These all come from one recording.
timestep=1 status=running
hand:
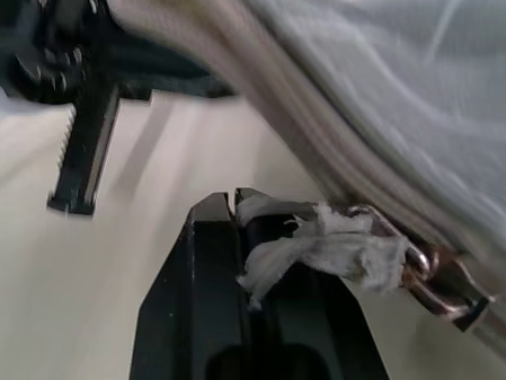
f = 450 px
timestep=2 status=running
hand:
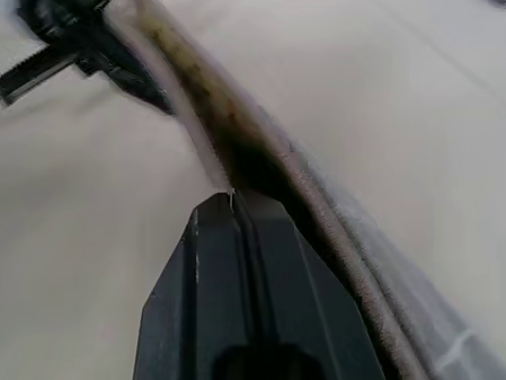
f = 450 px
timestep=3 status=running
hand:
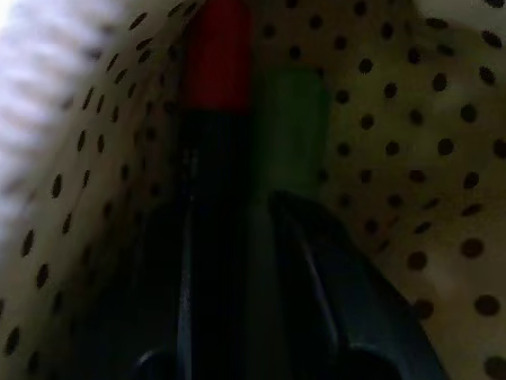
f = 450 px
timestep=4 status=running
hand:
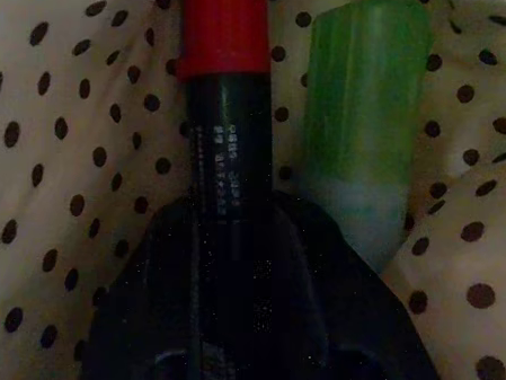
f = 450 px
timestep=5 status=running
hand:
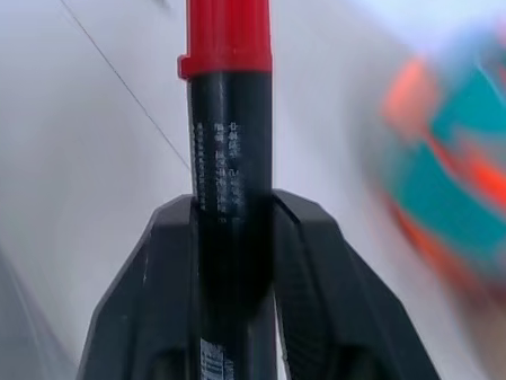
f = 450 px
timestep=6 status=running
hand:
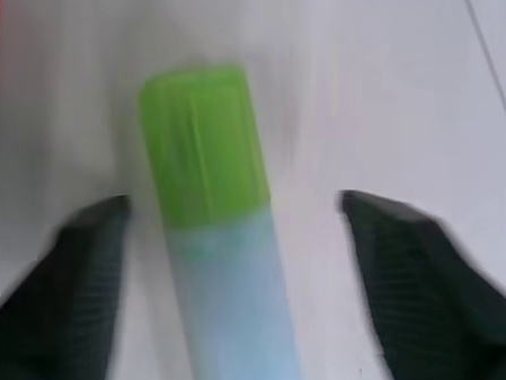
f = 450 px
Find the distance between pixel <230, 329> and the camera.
10.3cm

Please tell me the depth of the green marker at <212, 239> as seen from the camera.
10.1cm

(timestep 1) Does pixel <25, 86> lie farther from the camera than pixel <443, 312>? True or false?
True

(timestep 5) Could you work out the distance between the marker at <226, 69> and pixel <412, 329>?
5.5cm

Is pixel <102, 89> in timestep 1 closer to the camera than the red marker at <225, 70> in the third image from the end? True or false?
False

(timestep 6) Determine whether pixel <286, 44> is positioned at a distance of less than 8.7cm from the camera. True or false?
False

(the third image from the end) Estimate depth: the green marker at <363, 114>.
9.3cm

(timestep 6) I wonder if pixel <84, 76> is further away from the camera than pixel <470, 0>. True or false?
False

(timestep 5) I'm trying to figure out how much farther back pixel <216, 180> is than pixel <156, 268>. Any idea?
2.1cm

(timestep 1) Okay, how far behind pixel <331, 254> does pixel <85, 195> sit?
7.3cm

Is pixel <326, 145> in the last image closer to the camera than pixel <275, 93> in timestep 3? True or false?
False

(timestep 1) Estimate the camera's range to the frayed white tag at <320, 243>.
6.7cm

